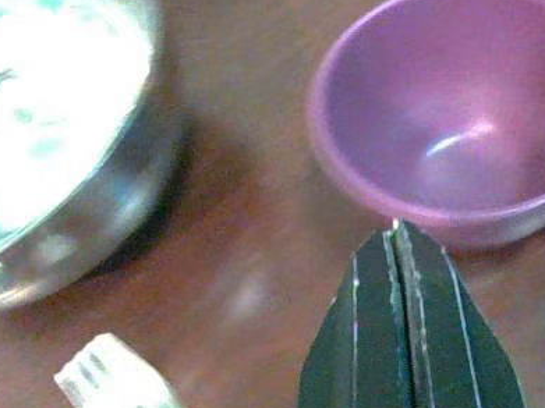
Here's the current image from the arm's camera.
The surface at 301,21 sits 30.2 cm from the camera.
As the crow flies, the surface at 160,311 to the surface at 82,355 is 3.6 cm.
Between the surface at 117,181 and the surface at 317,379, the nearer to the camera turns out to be the surface at 317,379.
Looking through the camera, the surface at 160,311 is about 24.4 cm away.
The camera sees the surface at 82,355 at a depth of 24.4 cm.
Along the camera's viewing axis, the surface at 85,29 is 27.6 cm out.
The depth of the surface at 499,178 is 21.6 cm.
